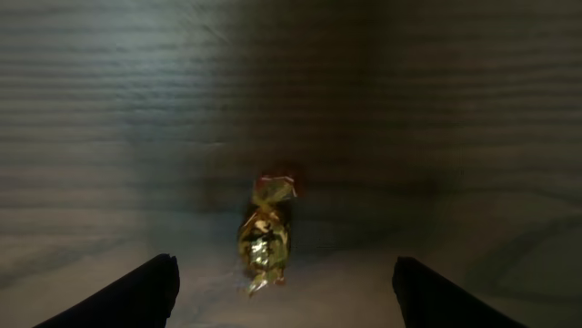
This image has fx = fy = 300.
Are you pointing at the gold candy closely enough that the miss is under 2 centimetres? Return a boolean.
True

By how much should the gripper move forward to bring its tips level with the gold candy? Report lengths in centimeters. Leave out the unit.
1.4

